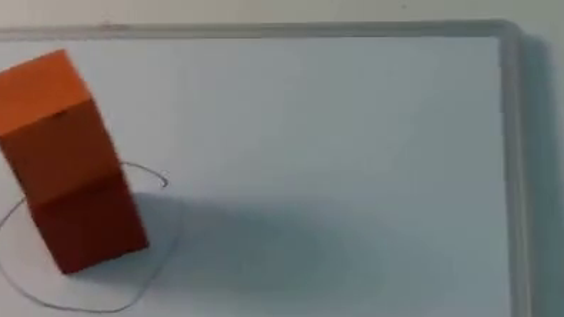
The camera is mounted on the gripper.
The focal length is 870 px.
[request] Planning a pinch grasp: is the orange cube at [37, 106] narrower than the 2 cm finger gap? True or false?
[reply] False.
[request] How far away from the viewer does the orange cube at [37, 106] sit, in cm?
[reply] ~42.5 cm.
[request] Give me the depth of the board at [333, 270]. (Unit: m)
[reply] ~0.484 m.
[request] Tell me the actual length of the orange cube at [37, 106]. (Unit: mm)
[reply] ~112 mm.
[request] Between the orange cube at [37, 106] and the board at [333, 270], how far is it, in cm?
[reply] ~17.1 cm.
